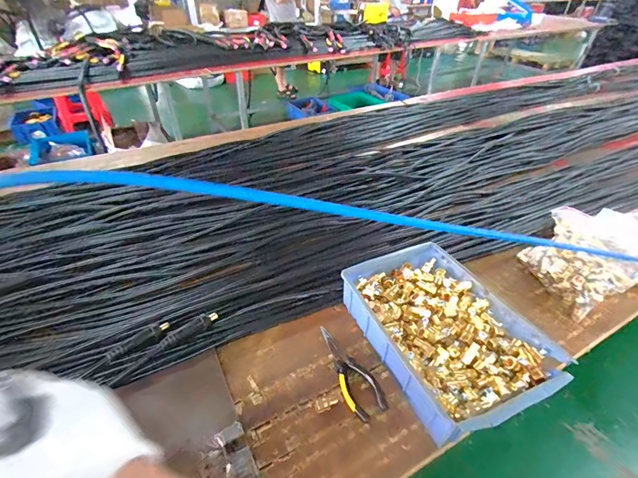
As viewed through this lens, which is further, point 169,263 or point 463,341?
point 169,263

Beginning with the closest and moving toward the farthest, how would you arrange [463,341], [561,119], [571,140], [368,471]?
[368,471], [463,341], [571,140], [561,119]

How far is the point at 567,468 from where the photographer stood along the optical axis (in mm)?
1075

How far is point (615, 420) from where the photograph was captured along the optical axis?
3.776ft

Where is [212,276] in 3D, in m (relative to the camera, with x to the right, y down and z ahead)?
(-0.210, 0.073, 0.670)

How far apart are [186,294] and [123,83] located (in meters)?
1.379

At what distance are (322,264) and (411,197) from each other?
348 millimetres

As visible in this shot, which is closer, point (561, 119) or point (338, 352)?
point (338, 352)

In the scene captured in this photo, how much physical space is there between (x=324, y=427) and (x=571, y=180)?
39.10 inches

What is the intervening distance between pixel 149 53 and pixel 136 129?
57.9 cm

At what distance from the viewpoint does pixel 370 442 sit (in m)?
0.458

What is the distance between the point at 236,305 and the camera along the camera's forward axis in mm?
608

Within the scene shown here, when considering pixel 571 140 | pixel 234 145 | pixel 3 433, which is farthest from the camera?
pixel 571 140

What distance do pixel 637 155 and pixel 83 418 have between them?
150.1 cm

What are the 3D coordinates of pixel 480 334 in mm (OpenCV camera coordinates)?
(243, 144, 514)

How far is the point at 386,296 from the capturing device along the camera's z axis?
58.2cm

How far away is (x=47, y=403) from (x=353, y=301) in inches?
16.78

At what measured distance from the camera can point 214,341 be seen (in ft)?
1.823

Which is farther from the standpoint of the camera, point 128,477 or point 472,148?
point 472,148

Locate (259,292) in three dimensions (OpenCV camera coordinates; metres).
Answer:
(-0.110, 0.100, 0.634)

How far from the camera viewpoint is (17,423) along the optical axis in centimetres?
22.3

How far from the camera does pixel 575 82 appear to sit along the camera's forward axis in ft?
5.556

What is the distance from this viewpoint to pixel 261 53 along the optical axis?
2.060 m
